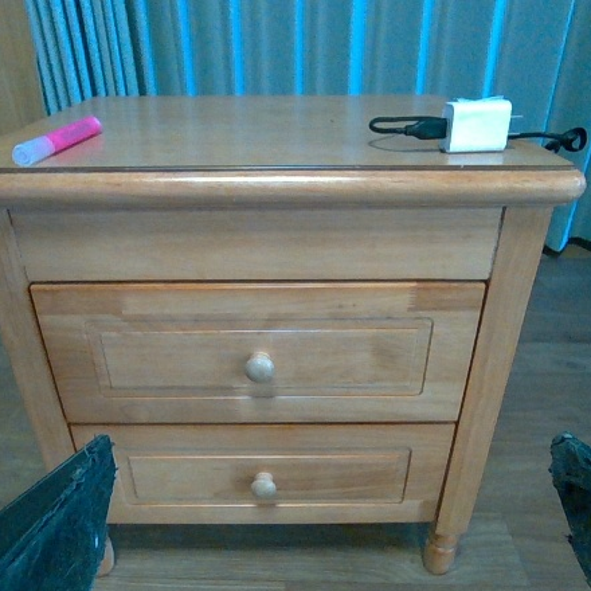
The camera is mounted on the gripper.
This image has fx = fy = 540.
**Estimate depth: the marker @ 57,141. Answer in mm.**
421 millimetres.

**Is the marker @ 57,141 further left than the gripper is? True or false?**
True.

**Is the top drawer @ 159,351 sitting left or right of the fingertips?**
Left.

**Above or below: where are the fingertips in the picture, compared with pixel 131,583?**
Above.

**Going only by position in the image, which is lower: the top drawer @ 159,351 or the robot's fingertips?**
The robot's fingertips.

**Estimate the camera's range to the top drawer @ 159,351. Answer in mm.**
469 millimetres.

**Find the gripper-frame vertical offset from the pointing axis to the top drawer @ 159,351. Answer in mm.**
Down: 182 millimetres.

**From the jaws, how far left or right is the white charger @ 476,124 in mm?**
Right: 144 millimetres.

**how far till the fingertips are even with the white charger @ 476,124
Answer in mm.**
364 millimetres.

